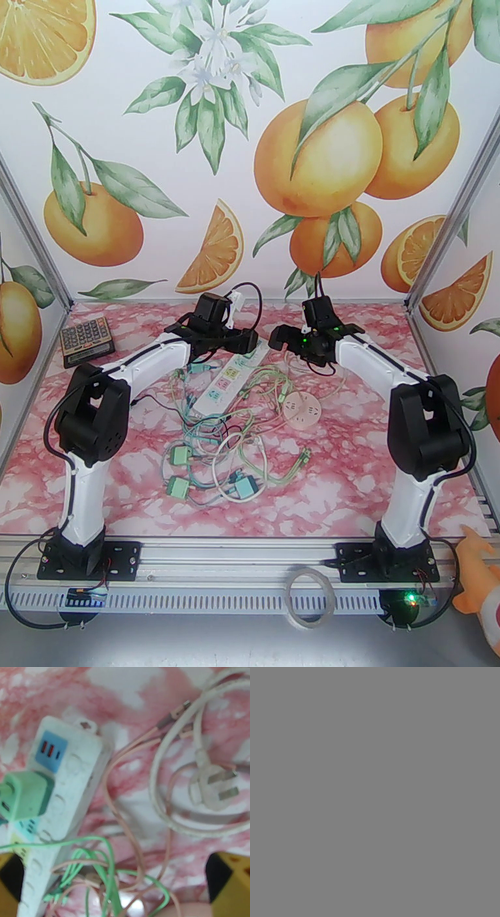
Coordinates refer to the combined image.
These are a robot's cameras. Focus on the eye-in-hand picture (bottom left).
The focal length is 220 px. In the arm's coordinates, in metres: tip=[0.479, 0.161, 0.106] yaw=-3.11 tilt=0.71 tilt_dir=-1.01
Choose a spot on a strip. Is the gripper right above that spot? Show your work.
Strip: pixel (73, 790)
Going straight down, the gripper lands at: (163, 833)
Gap right in the image ≈ -0.074 m
Gap up in the image ≈ 0.040 m
Image right, in the arm's axes = (cos(yaw), sin(yaw)) = (cos(-3.11), sin(-3.11)) = (-1.000, -0.032)
Image up, in the arm's axes = (-sin(yaw), cos(yaw)) = (0.032, -1.000)
Move = gap right × image right + gap up × image up = -0.074 × (-1.000, -0.032) + 0.040 × (0.032, -1.000) = (0.075, -0.038) m
Target = tip + move = (0.479, 0.161) + (0.075, -0.038) = (0.554, 0.123) m
Length of the move = √(0.075² + (-0.038)²) = 0.084 m
Lined up (within 0.02 m)? 0.084 ≥ 0.02, so no
